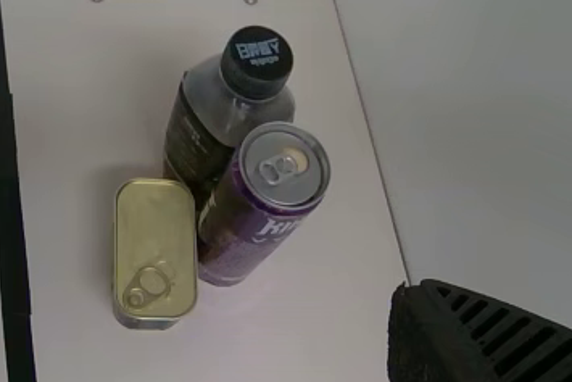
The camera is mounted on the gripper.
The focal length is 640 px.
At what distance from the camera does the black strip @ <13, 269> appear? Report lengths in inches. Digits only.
17.8
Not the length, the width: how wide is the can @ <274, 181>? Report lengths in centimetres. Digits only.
5.1
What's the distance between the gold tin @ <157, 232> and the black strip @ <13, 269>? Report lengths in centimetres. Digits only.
10.9
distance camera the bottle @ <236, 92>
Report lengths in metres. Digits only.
0.369
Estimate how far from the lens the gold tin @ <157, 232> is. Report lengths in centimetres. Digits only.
43.6
